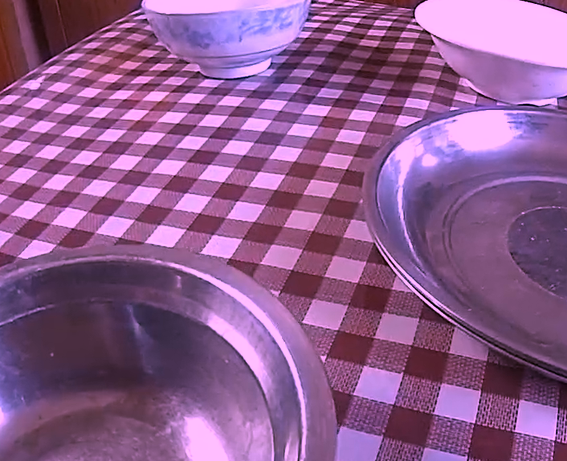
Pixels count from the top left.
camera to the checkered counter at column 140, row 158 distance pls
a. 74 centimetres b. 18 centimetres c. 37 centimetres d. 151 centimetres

c. 37 centimetres

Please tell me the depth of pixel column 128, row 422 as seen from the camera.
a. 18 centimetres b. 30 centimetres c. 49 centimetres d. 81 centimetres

a. 18 centimetres

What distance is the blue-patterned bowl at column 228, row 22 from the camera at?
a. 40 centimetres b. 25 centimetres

a. 40 centimetres

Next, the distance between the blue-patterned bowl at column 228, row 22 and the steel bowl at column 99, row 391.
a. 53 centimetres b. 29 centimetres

b. 29 centimetres

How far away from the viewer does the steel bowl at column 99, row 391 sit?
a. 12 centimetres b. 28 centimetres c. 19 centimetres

c. 19 centimetres

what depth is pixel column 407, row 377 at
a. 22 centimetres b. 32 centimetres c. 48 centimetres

a. 22 centimetres

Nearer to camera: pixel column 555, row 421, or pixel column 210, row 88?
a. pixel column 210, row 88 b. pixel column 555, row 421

b. pixel column 555, row 421

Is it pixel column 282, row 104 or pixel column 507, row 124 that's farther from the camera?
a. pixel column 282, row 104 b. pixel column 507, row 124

a. pixel column 282, row 104

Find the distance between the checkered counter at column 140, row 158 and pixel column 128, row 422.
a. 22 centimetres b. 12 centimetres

a. 22 centimetres

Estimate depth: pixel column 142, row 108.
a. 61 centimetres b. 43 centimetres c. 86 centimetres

b. 43 centimetres

